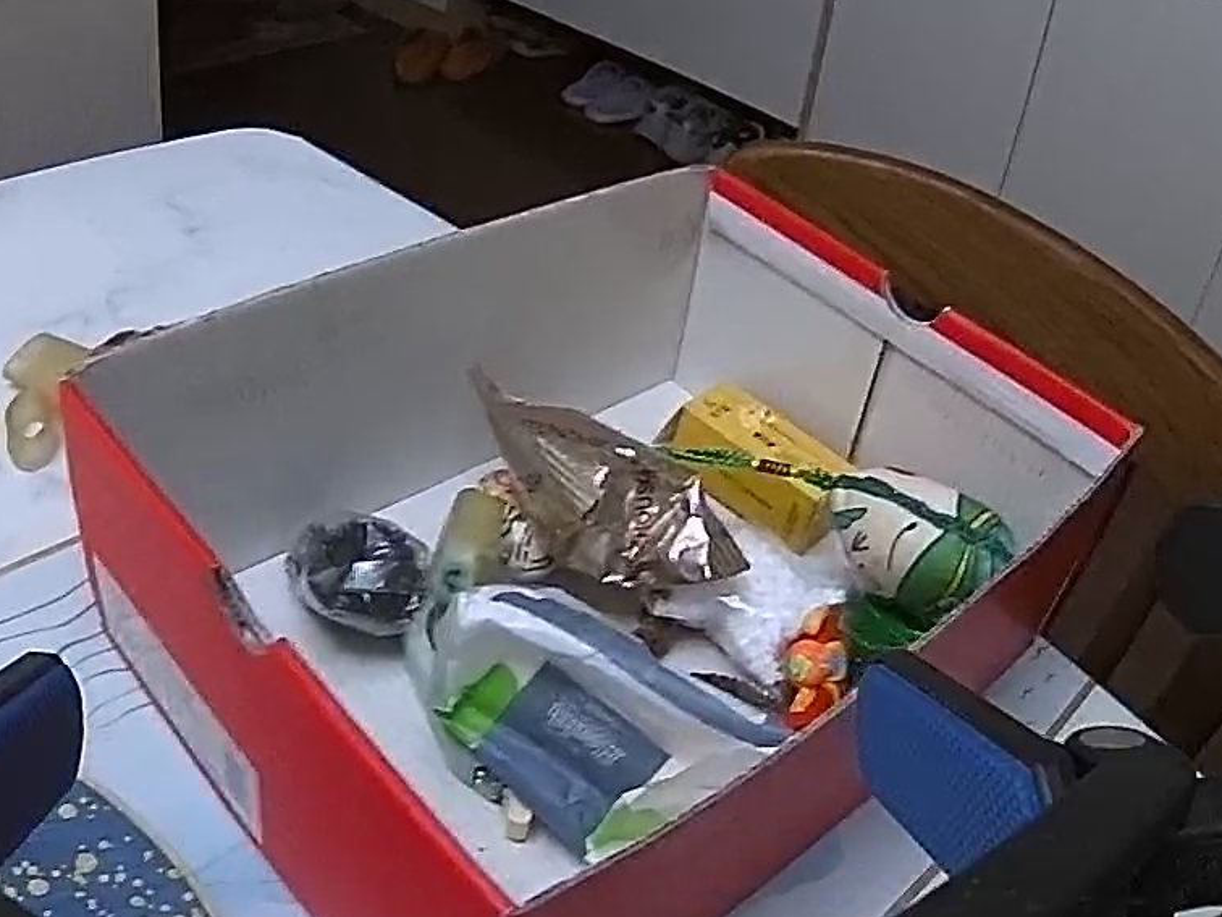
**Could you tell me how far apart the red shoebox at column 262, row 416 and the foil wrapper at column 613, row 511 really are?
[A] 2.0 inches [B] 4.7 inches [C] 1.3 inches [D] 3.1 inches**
B

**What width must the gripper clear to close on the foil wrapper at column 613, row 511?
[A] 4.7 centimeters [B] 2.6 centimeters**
A

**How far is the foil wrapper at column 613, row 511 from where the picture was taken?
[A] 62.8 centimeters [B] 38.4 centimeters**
B

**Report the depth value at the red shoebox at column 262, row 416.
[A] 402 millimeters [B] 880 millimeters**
A

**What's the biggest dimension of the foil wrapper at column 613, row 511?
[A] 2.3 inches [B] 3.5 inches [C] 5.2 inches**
B

